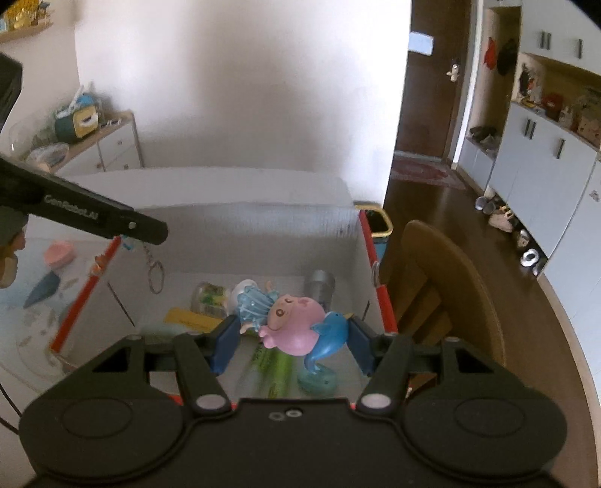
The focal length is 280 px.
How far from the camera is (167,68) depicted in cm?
95.1

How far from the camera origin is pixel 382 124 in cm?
110.2

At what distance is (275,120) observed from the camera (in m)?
1.133

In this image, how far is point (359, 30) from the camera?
825mm

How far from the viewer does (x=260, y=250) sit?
1.122ft

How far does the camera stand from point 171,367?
82 mm

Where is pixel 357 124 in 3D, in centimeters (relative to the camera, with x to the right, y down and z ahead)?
(27.5, -58.9, 111.5)

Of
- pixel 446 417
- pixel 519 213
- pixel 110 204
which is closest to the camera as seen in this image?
pixel 446 417

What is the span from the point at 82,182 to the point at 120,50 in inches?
32.56

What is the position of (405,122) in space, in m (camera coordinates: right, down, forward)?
(1.093, -1.332, 2.377)

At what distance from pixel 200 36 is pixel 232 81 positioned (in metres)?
0.268

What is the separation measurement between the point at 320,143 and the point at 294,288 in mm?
1019

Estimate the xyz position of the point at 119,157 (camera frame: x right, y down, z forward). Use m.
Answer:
(-0.819, -0.469, 1.064)

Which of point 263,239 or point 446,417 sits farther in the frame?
point 263,239

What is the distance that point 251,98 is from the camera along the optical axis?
1.065 meters

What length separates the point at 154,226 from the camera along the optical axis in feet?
0.560

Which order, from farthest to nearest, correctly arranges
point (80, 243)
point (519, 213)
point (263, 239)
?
point (519, 213), point (80, 243), point (263, 239)

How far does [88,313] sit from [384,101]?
1243 mm

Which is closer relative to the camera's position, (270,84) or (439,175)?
(270,84)

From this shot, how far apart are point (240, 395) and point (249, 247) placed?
0.174 meters

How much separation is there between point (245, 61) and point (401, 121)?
6.455 ft

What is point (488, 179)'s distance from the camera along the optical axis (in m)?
1.929

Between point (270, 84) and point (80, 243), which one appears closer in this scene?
point (80, 243)
